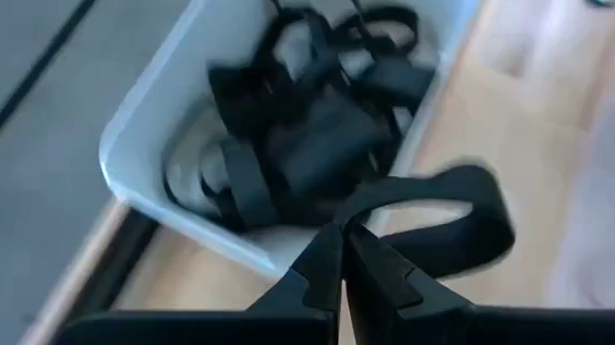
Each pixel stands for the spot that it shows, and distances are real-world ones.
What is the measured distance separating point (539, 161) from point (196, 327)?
9.83 inches

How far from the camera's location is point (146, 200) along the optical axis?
161mm

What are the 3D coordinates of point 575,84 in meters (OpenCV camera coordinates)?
(0.183, -0.060, 0.237)

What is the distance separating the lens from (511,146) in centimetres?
23.0

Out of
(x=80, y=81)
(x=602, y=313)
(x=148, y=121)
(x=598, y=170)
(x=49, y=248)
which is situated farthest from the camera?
(x=80, y=81)

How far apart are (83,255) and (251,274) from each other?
116 millimetres

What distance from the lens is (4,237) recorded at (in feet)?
4.013

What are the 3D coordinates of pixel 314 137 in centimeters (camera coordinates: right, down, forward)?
(0.4, -1.8, 18.9)

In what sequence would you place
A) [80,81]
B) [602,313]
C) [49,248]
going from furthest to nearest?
[80,81] > [49,248] > [602,313]

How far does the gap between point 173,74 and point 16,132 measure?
1559mm

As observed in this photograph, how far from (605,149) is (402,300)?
0.239 metres

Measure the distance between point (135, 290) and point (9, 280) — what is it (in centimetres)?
131.8

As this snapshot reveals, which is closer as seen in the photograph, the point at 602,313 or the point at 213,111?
the point at 602,313

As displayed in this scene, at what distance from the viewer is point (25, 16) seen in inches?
60.55

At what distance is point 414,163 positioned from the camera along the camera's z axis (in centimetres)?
23.5

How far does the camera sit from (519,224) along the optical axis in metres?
0.214

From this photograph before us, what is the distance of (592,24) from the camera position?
0.817ft

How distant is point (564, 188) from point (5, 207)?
1.623m

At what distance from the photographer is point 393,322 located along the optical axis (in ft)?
0.198

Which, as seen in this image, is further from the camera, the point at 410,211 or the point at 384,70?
the point at 410,211

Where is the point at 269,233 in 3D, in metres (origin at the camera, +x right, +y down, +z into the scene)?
(-0.021, 0.035, 0.202)

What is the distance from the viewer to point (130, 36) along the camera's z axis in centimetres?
143.0

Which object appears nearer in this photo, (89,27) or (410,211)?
(410,211)
